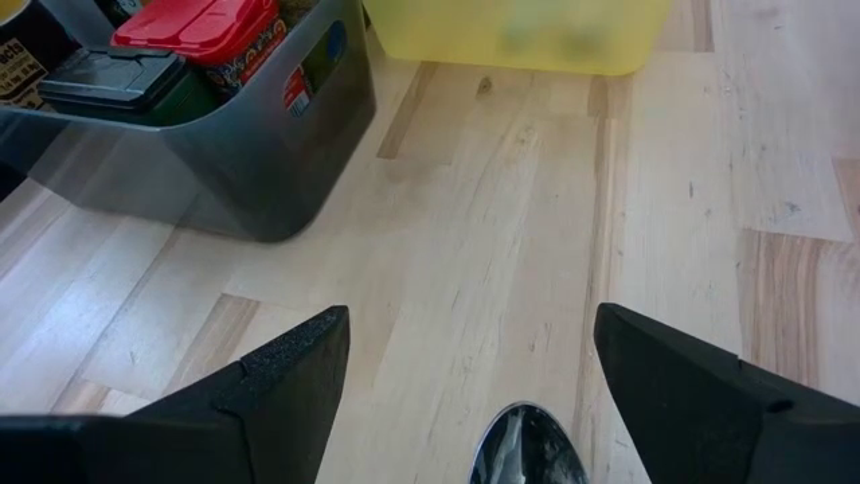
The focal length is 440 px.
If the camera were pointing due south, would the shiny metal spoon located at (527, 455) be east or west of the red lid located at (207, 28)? west
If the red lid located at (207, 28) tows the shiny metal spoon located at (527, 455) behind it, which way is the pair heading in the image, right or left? left
